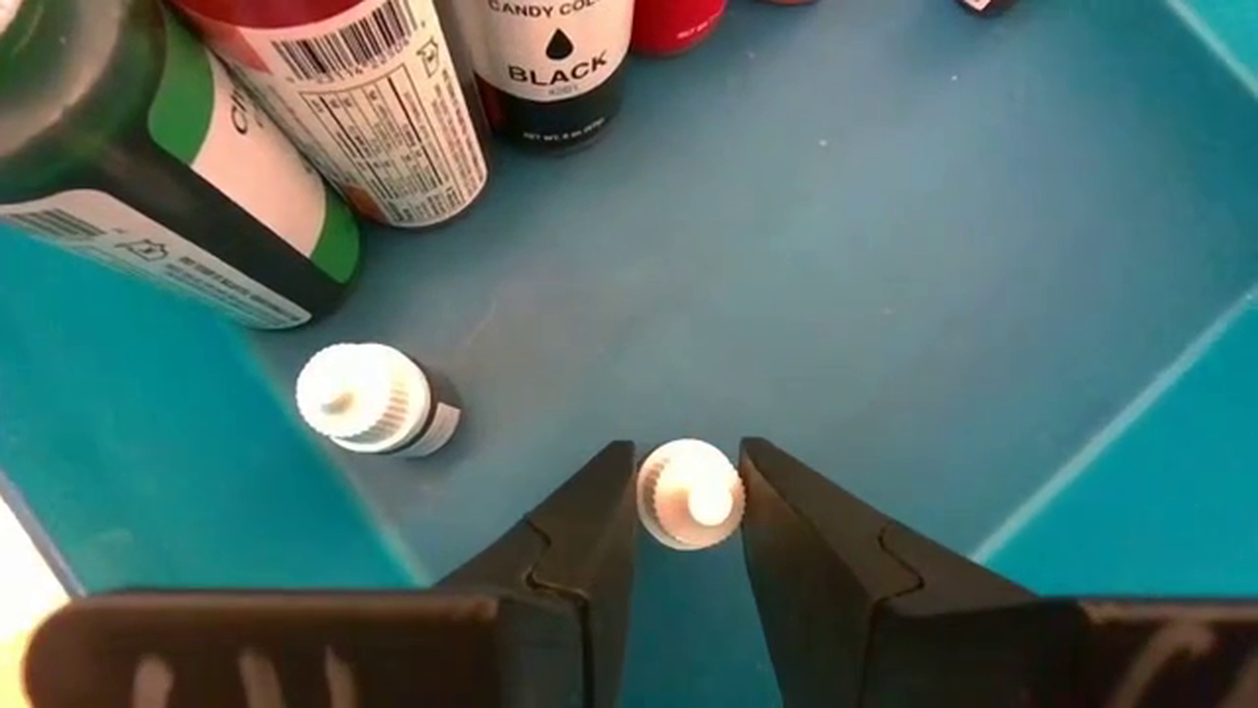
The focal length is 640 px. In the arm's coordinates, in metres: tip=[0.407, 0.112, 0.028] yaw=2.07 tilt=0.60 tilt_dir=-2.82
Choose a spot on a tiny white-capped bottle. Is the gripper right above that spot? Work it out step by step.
Tiny white-capped bottle: pixel (690, 494)
Where the gripper would land: (691, 470)
Offset right in the image ~ -0.004 m
Offset up in the image ~ -0.005 m
Image right, in the arm's axes = (cos(yaw), sin(yaw)) = (cos(2.07), sin(2.07)) = (-0.479, 0.878)
Image up, in the arm's axes = (-sin(yaw), cos(yaw)) = (-0.878, -0.479)
Move = offset right * image right + offset up * image up = -0.004 * (-0.479, 0.878) + (-0.005) * (-0.878, -0.479) = (0.006, -0.001) m
Target = tip + move = (0.407, 0.112) + (0.006, -0.001) = (0.413, 0.111) m
Distance to move = sqrt(0.006**2 + (-0.001)**2) = 0.006 m
Lined up (within 0.02 m)? 0.006 < 0.02, so yes
